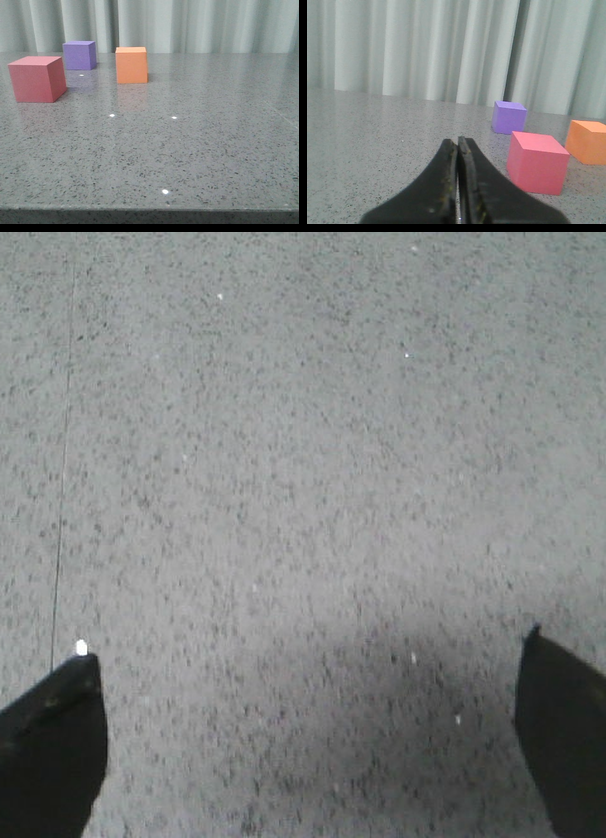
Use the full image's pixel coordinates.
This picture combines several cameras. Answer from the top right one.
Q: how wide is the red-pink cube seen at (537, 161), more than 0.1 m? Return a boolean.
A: false
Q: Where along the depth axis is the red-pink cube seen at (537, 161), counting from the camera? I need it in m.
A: Approximately 0.295 m.
